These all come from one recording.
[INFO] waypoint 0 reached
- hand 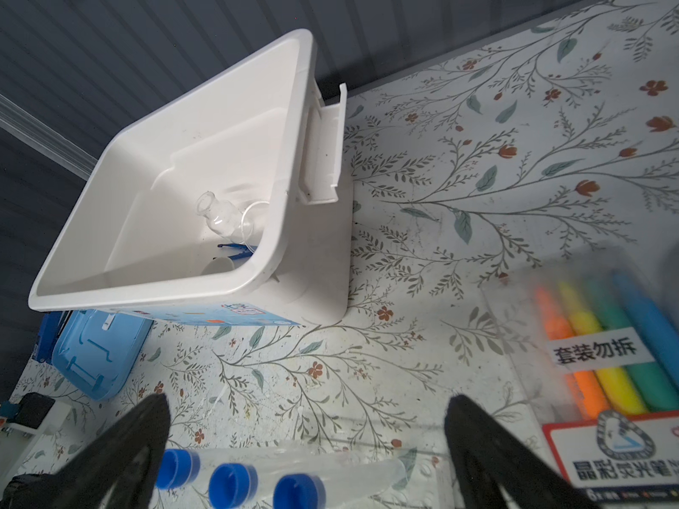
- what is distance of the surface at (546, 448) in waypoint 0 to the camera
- The camera sees the surface at (546, 448) in waypoint 0 at a depth of 215 millimetres.
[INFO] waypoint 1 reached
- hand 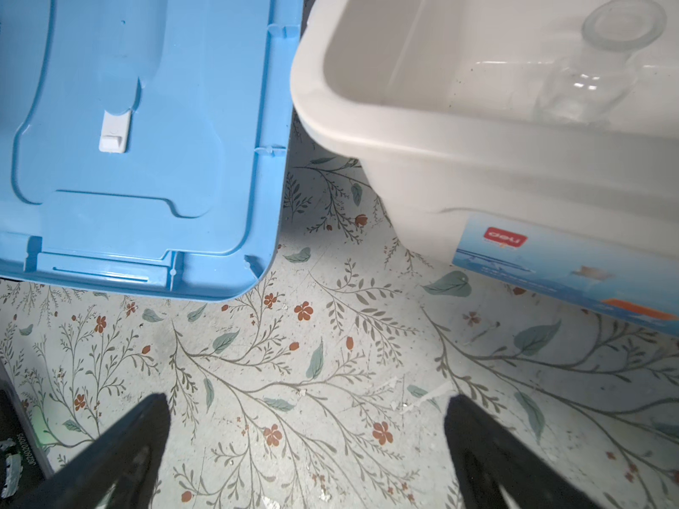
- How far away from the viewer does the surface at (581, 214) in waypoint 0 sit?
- The depth of the surface at (581, 214) in waypoint 0 is 266 millimetres.
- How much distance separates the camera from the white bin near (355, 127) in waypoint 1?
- The camera is separated from the white bin near (355, 127) in waypoint 1 by 87 millimetres.
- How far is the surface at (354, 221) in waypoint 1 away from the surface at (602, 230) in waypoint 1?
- Between the surface at (354, 221) in waypoint 1 and the surface at (602, 230) in waypoint 1, the distance is 181 millimetres.
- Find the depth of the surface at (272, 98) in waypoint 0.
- The z-distance from the camera to the surface at (272, 98) in waypoint 0 is 302 millimetres.
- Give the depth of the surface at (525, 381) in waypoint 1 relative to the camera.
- The camera is separated from the surface at (525, 381) in waypoint 1 by 206 millimetres.
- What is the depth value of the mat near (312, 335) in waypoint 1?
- Looking through the camera, the mat near (312, 335) in waypoint 1 is about 247 millimetres away.
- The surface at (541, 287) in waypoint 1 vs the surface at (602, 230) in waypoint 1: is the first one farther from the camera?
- yes
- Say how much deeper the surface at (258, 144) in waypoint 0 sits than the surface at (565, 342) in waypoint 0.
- Relative to the surface at (565, 342) in waypoint 0, the surface at (258, 144) in waypoint 0 is further back by 134 millimetres.
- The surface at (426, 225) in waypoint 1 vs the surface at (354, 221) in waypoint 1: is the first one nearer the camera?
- yes
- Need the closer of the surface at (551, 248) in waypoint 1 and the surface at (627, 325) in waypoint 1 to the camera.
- Of the surface at (551, 248) in waypoint 1 and the surface at (627, 325) in waypoint 1, the lower depth value goes to the surface at (551, 248) in waypoint 1.
